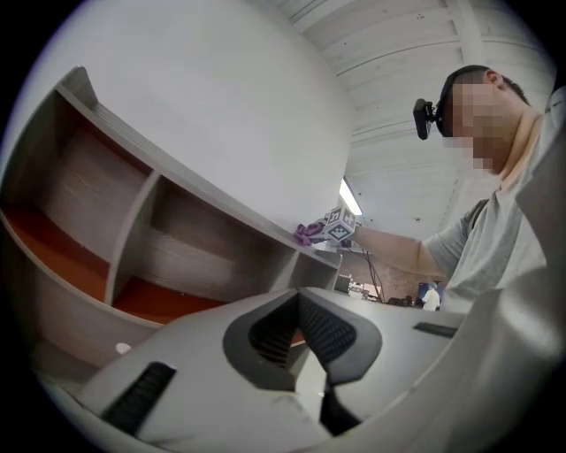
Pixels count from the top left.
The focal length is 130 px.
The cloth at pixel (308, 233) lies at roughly 0.482 m from the camera.
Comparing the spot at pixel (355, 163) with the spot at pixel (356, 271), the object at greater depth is the spot at pixel (356, 271).
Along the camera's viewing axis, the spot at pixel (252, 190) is 0.399 m out.
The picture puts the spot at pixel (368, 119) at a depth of 1.169 m.
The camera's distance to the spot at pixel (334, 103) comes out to 0.763 m.
